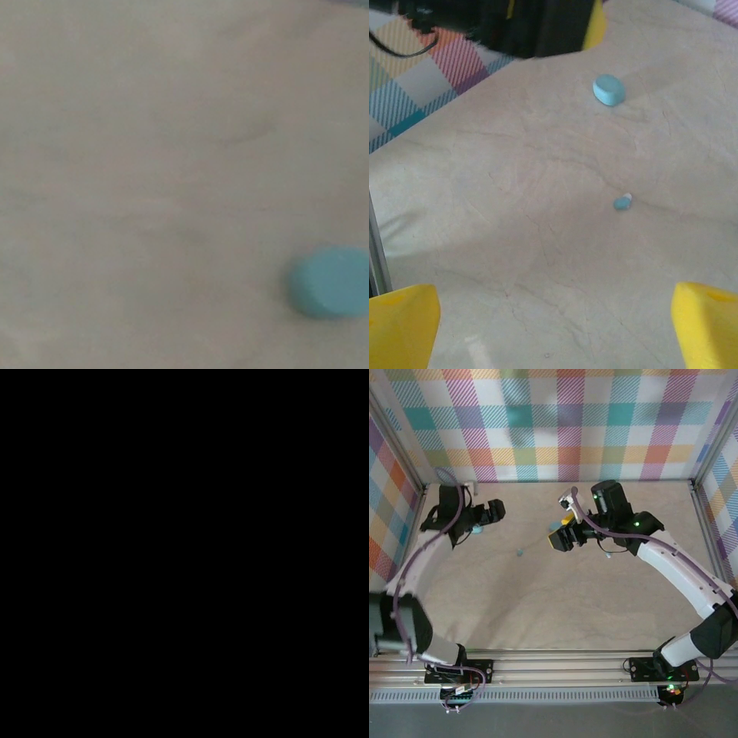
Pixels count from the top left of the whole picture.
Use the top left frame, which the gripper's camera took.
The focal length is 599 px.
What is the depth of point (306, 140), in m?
0.426
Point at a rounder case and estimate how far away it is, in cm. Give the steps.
Location: (337, 283)
Opposite edges: (334, 246), (334, 318)
Size in the image = 318 - 246 = 72 px
True size ≈ 4.4 cm
Depth = focal length * true size / size in the image = 599 * 4.4 / 72 = 36.6 cm
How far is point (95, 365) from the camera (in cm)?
31.3
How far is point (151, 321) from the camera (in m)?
0.333
